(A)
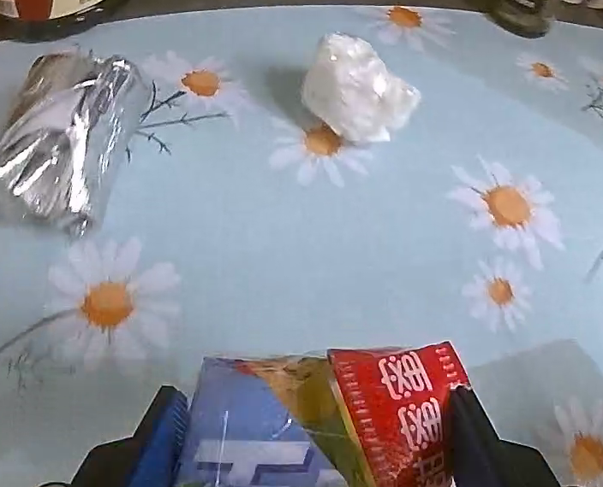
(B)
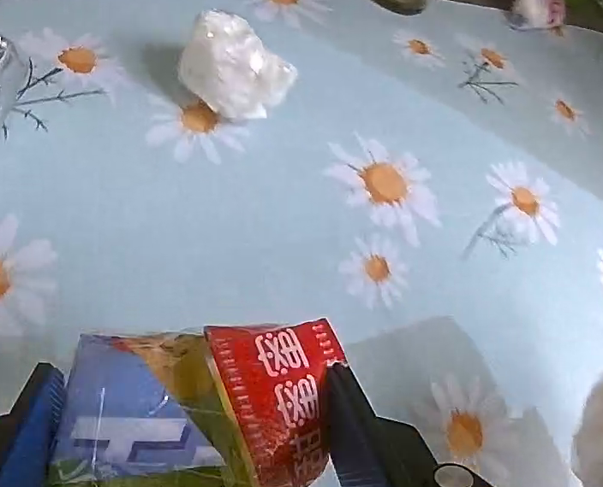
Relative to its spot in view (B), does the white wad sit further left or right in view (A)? right
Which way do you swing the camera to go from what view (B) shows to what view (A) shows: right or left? left
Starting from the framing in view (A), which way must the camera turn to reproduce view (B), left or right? right
